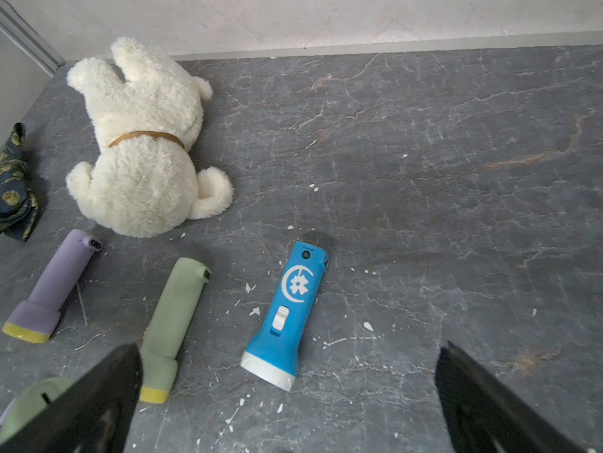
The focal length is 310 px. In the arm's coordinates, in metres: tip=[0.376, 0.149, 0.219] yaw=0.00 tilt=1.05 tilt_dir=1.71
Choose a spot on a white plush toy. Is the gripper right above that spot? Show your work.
White plush toy: at (142, 189)
Spot straight below the gripper: (352, 381)
Gap right in the image ≈ -0.192 m
Gap up in the image ≈ 0.157 m
Image right, in the arm's axes = (cos(yaw), sin(yaw)) = (cos(0.00), sin(0.00)) = (1.000, 0.000)
Image up, in the arm's axes = (-sin(yaw), cos(yaw)) = (0.000, 1.000)
Move = gap right × image right + gap up × image up = -0.192 × (1.000, 0.000) + 0.157 × (0.000, 1.000) = (-0.192, 0.157) m
Target = tip + move = (0.376, 0.149) + (-0.192, 0.157) = (0.184, 0.306) m
Length of the move = √((-0.192)² + 0.157²) = 0.248 m
Lined up (within 0.02 m)? 0.248 ≥ 0.02, so no
